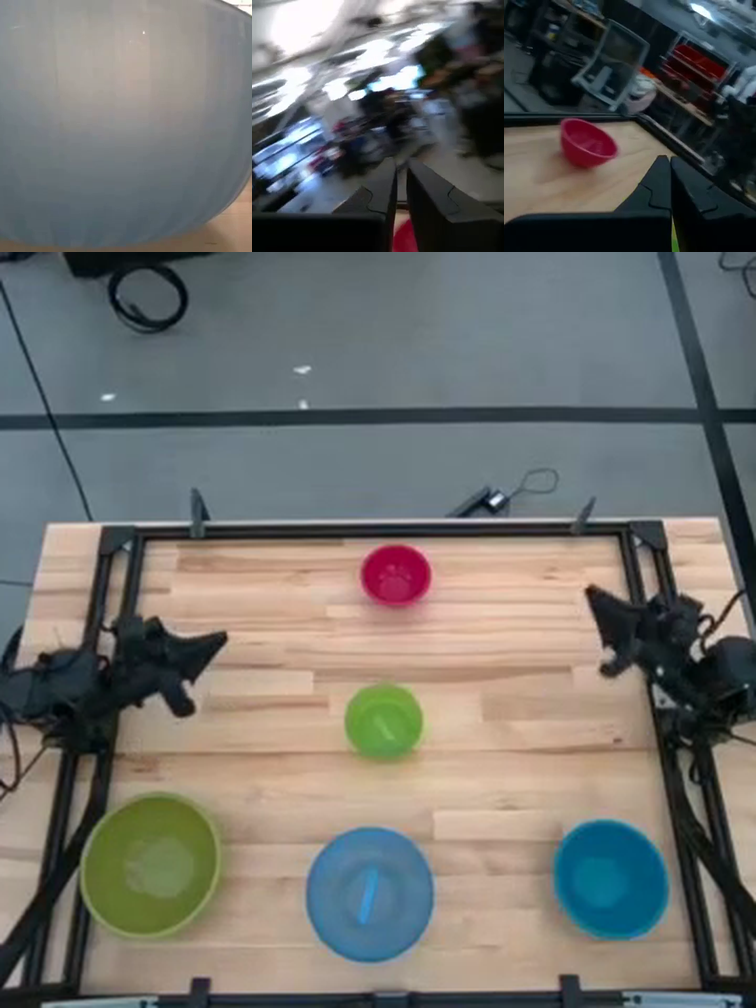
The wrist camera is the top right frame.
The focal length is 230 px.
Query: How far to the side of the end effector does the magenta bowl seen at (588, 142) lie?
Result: 5.4 inches left
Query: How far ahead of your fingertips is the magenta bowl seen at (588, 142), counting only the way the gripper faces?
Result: 12.7 inches
